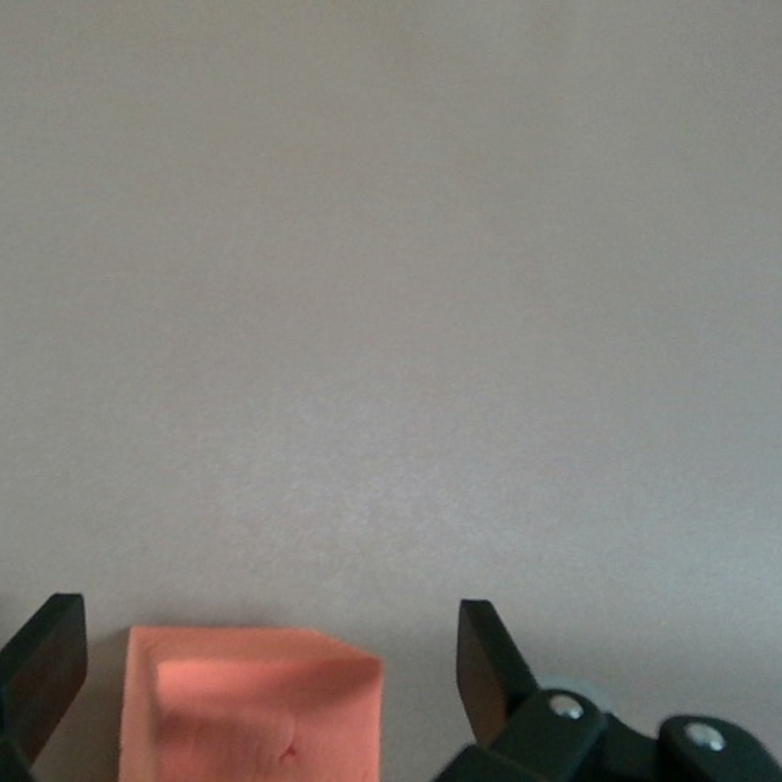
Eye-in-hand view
(1) Please tell me the depth of the orange block as seen from the camera.
Solution: The camera is separated from the orange block by 16.0 centimeters.
(2) The gripper should point straight at the orange block. How far must it move in each in-plane direction?
Solution: Getting the TCP in line with the orange block takes 1.2 centimeters left and 1.5 centimeters down.
